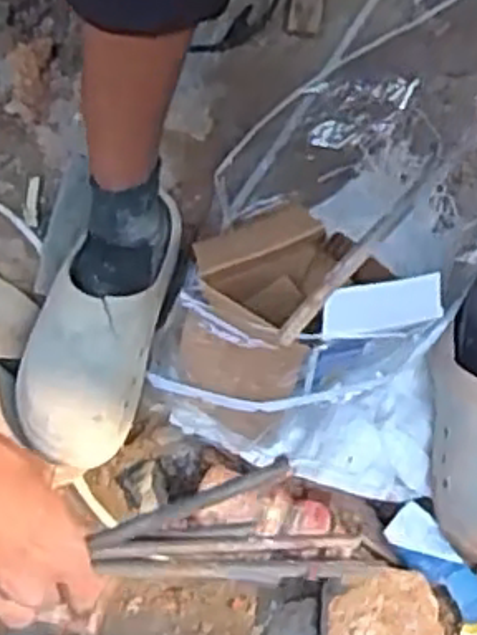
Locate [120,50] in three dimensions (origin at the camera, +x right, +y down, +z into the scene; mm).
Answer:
(-91, -206, 792)

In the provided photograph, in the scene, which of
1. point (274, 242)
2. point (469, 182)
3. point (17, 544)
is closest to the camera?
point (17, 544)

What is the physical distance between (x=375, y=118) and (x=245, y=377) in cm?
33.3

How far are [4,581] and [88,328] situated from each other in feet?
1.41

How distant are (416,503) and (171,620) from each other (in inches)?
9.73

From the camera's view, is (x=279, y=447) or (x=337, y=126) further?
(x=337, y=126)

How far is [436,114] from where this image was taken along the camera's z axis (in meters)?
1.06

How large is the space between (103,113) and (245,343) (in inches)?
8.67

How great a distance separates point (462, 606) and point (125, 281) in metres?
0.43

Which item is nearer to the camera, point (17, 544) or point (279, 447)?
point (17, 544)

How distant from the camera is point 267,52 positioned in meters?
1.08

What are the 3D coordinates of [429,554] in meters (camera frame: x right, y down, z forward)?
(0.176, 0.219, 0.866)

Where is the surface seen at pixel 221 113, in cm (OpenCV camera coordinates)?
(-1.7, -21.2, 105.3)

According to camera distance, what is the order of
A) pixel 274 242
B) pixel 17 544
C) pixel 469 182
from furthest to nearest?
1. pixel 469 182
2. pixel 274 242
3. pixel 17 544

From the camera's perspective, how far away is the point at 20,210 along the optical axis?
102.7 centimetres

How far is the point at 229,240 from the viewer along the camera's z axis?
90.2cm

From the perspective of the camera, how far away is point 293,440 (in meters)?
0.90

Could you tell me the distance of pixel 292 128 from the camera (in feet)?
3.40

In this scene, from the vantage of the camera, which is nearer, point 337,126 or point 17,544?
point 17,544

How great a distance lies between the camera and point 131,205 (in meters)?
0.87

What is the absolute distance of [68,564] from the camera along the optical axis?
501 millimetres

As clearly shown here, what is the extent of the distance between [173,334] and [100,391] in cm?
9.1

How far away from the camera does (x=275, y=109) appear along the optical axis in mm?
1051
